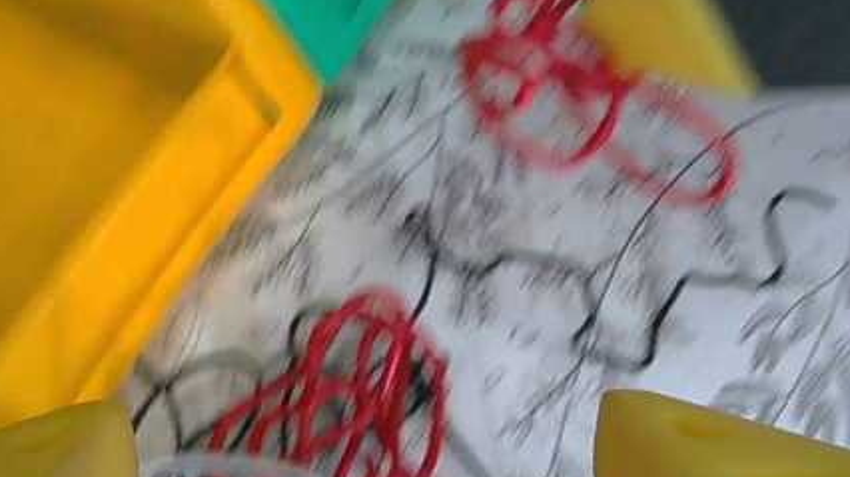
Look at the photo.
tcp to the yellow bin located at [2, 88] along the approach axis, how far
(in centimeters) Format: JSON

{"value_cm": 13.8}

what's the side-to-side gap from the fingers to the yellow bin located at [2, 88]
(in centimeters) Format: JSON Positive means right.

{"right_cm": -10.1}

